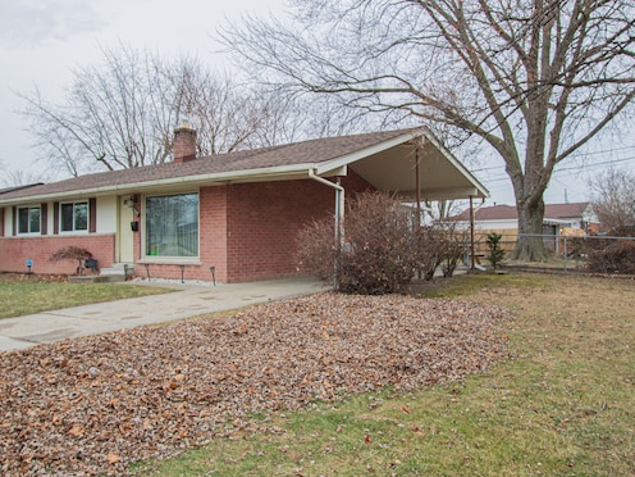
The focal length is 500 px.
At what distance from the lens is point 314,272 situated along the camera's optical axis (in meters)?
9.23

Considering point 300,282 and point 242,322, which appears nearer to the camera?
point 242,322

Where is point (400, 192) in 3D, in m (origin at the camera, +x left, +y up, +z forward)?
(-2.81, 1.56, 17.19)

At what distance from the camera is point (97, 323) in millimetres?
6857

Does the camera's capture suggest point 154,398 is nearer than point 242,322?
Yes

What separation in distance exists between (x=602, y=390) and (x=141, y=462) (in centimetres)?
343

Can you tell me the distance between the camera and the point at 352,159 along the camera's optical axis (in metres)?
10.3

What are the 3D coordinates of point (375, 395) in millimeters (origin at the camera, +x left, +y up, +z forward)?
(-447, -1206, 3935)

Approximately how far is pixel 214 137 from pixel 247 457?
2591 cm

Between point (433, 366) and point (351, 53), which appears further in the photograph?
point (351, 53)

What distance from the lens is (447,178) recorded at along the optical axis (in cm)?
1472

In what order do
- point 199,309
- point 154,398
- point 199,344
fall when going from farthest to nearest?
point 199,309, point 199,344, point 154,398

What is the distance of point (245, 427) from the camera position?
10.8 feet

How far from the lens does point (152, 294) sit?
9.93 metres

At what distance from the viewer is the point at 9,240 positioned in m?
17.4

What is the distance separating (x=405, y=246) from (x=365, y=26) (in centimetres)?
880

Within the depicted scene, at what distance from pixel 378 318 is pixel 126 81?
25.4m

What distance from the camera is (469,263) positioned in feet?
54.9

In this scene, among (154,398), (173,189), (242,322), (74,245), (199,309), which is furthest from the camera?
(74,245)

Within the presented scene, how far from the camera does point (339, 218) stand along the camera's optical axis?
31.4 feet

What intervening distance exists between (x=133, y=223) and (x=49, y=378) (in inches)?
372

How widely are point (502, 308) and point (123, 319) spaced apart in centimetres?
567

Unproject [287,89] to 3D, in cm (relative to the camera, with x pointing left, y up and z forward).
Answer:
(105, 520, 1734)
